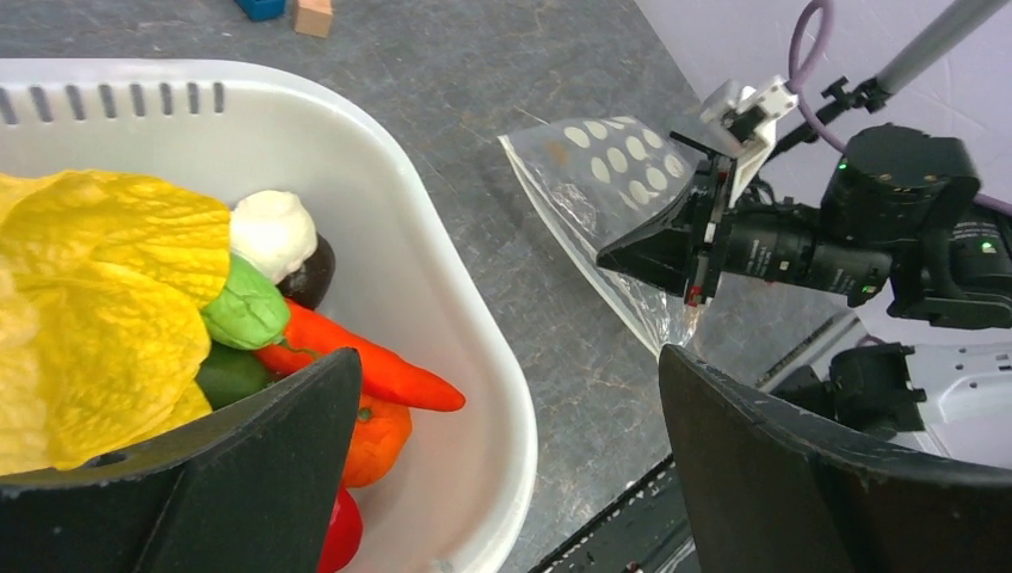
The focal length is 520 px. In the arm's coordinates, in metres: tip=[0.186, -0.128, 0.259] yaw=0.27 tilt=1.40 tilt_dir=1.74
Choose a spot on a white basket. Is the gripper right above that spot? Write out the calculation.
White basket: at (229, 128)
Spot straight below the gripper: (334, 473)
Offset right in the picture ≈ -0.103 m
Offset up in the picture ≈ 0.156 m
Picture right, in the arm's axes = (cos(yaw), sin(yaw)) = (cos(0.27), sin(0.27)) = (0.964, 0.267)
Picture up, in the arm's axes = (-sin(yaw), cos(yaw)) = (-0.267, 0.964)
Move = offset right × picture right + offset up × picture up = -0.103 × (0.964, 0.267) + 0.156 × (-0.267, 0.964) = (-0.141, 0.123) m
New position = tip + move = (0.186, -0.128) + (-0.141, 0.123) = (0.045, -0.005) m
Distance to move = √((-0.141)² + 0.123²) = 0.187 m
Lined up (within 0.02 m)? 0.187 ≥ 0.02, so no
